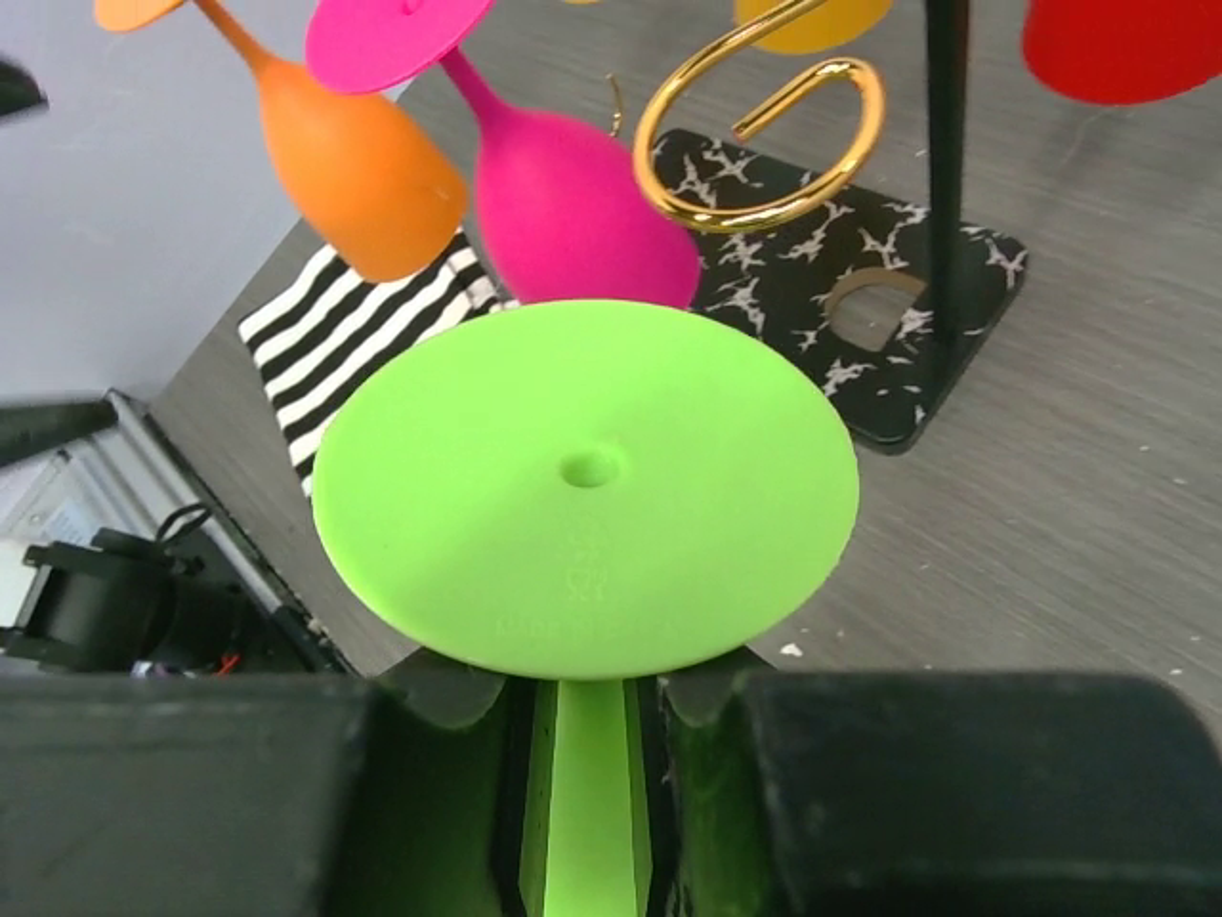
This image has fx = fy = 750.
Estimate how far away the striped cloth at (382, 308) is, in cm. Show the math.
True span ≈ 21.0 cm
Edge pixels: (273, 410), (463, 233)
Span in the image = √((463 − 273)² + (410 − 233)²) = 260 px
Distance = focal length × true span / span in the image = 750 × 21.0 / 260 = 60.6 cm
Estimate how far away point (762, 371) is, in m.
0.12
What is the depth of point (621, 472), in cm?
10.3
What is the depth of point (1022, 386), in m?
0.40
